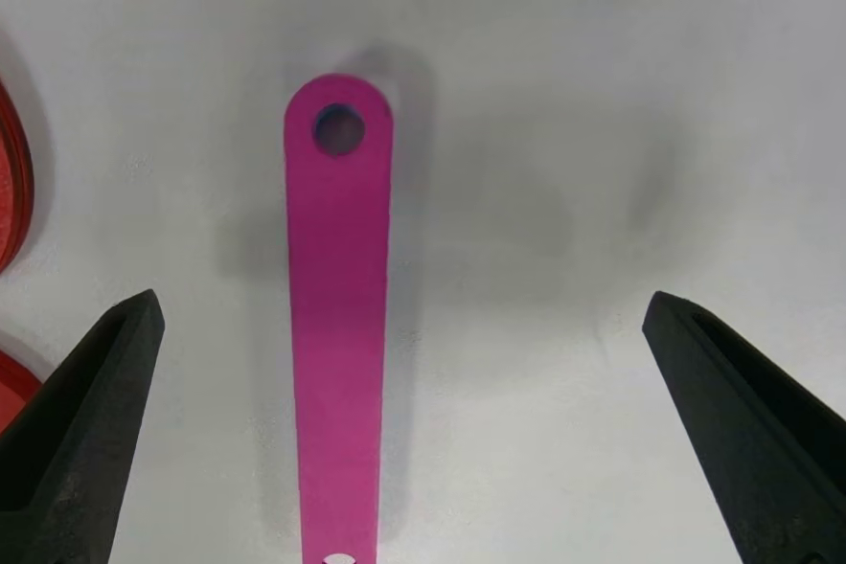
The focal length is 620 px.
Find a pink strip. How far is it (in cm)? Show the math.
Position in the image: (336, 326)
Edge pixels: (291, 331), (384, 331)
Span in the image = 384 - 291 = 93 px
Real span ≈ 2.0 cm
Distance from the camera = focal length · real span / span in the image = 620 · 2.0 / 93 = 13.3 cm
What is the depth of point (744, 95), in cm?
12.0
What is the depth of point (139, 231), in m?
0.13
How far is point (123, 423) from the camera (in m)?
0.10
